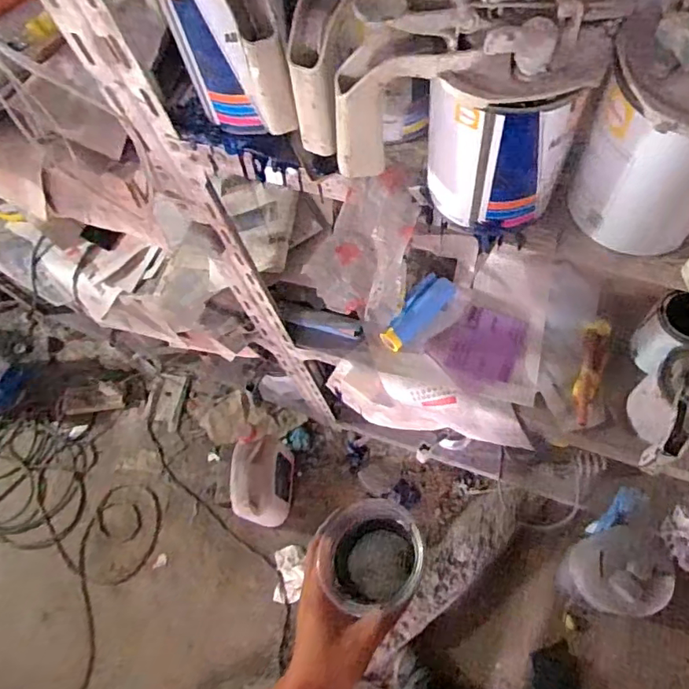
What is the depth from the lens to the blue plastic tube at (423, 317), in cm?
94.6
